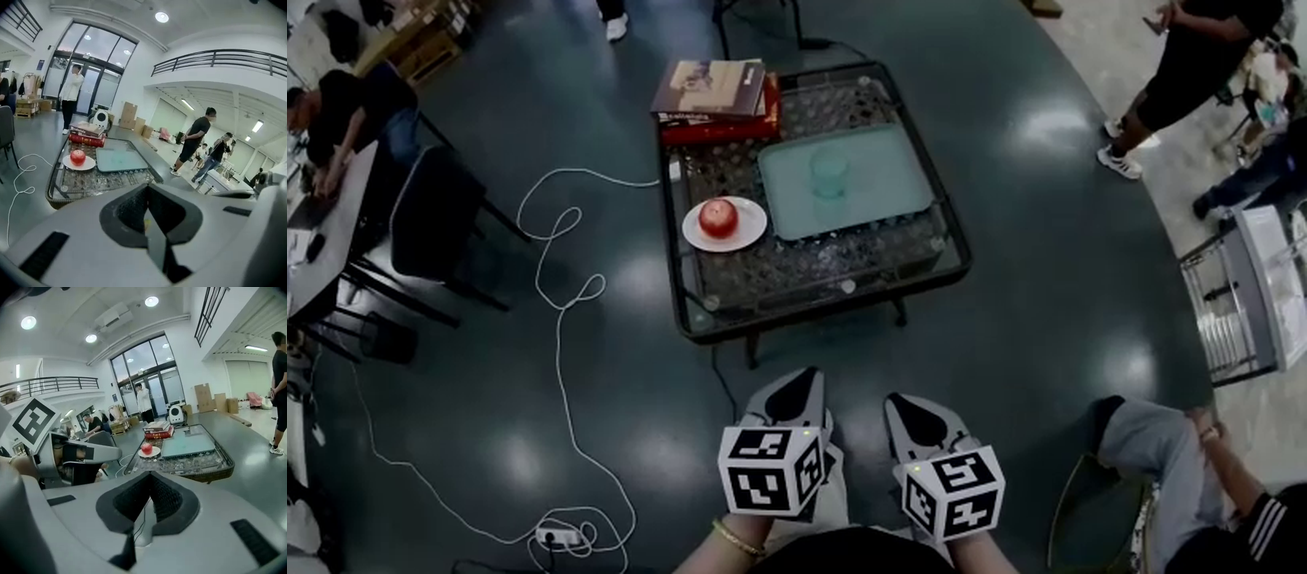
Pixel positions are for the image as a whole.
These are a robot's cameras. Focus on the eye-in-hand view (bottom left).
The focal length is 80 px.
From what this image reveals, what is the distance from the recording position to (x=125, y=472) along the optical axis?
1.630 feet

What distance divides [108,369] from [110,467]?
5.312 meters

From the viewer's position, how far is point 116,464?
5.631 ft

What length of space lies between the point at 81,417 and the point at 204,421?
25.378 feet

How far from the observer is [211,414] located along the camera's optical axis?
2.730m

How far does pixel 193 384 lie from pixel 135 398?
304.1cm

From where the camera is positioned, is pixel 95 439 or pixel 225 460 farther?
pixel 95 439

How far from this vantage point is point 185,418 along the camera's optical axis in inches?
68.24

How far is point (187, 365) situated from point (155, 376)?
1.728 m

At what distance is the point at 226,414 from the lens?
2409 mm

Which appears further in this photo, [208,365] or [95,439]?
[208,365]

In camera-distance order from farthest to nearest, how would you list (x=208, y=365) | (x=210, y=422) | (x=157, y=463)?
(x=208, y=365) → (x=210, y=422) → (x=157, y=463)

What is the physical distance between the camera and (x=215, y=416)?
246.0cm

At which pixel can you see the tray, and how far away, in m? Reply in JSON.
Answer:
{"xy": [194, 467], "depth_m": 0.362}

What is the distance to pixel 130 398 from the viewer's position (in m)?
4.688

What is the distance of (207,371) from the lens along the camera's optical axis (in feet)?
8.994

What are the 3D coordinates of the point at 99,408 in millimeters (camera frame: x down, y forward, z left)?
(-1411, 5219, 2871)

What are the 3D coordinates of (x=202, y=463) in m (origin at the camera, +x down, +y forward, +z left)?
(0.171, 0.363, -0.302)
